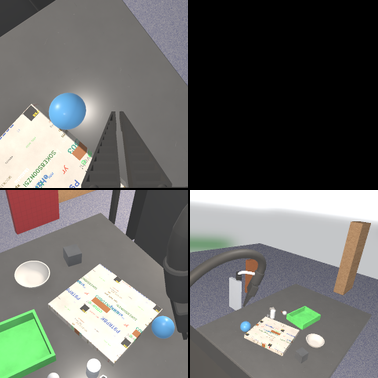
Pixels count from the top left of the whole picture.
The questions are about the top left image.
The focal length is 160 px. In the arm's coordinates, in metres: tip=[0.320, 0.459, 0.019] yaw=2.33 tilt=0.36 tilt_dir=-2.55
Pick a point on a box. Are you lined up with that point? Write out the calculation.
Box: pixel (22, 167)
Going straight down, the gripper lands at: (109, 102)
Gap right in the picture ≈ -0.138 m
Gap up in the picture ≈ -0.094 m
Picture right, in the arm's axes = (cos(yaw), sin(yaw)) = (cos(2.33), sin(2.33)) = (-0.688, 0.725)
Picture up, in the arm's axes = (-sin(yaw), cos(yaw)) = (-0.725, -0.688)
Move = gap right × picture right + gap up × picture up = -0.138 × (-0.688, 0.725) + (-0.094) × (-0.725, -0.688) = (0.163, -0.035) m
New position = tip + move = (0.320, 0.459) + (0.163, -0.035) = (0.483, 0.424) m
Distance to move = √(0.163² + (-0.035)²) = 0.167 m
Lined up (within 0.02 m)? 0.167 ≥ 0.02, so no
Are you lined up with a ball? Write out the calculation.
Ball: pixel (67, 111)
Going straight down, the gripper lands at: (109, 102)
Gap right in the picture ≈ -0.064 m
Gap up in the picture ≈ -0.004 m
Picture right, in the arm's axes = (cos(yaw), sin(yaw)) = (cos(2.33), sin(2.33)) = (-0.688, 0.725)
Picture up, in the arm's axes = (-sin(yaw), cos(yaw)) = (-0.725, -0.688)
Move = gap right × picture right + gap up × picture up = -0.064 × (-0.688, 0.725) + (-0.004) × (-0.725, -0.688) = (0.047, -0.044) m
New position = tip + move = (0.320, 0.459) + (0.047, -0.044) = (0.367, 0.415) m
Distance to move = √(0.047² + (-0.044)²) = 0.064 m
Lined up (within 0.02 m)? 0.064 ≥ 0.02, so no
